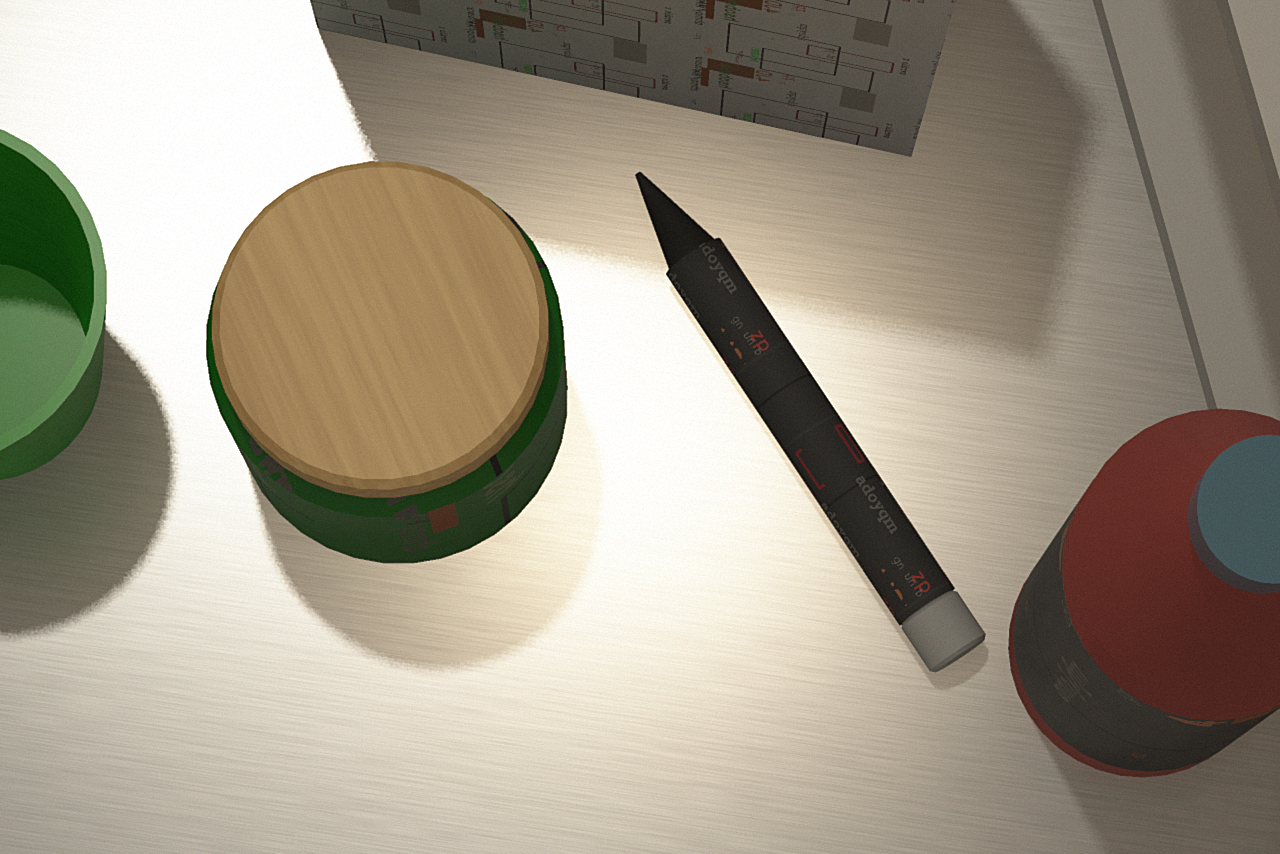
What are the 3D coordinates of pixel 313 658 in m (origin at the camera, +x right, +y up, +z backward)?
(-0.082, -0.058, -0.974)

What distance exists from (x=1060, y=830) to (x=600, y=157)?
20.7cm

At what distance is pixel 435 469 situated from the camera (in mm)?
886

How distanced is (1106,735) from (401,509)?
0.568 feet

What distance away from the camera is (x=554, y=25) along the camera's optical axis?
37.56 inches

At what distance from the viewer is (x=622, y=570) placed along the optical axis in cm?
97.8

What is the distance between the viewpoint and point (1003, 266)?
994 millimetres

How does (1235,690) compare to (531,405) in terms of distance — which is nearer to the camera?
(1235,690)

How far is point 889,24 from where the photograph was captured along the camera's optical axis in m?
0.894

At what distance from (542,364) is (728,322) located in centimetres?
9.3

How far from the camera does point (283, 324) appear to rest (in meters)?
0.892

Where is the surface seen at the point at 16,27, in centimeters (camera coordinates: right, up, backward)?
(-16.1, 10.3, -100.4)

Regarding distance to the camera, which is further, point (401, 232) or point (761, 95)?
point (761, 95)

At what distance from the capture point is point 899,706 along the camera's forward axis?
97.2 cm

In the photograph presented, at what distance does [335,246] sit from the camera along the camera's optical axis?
0.896 meters
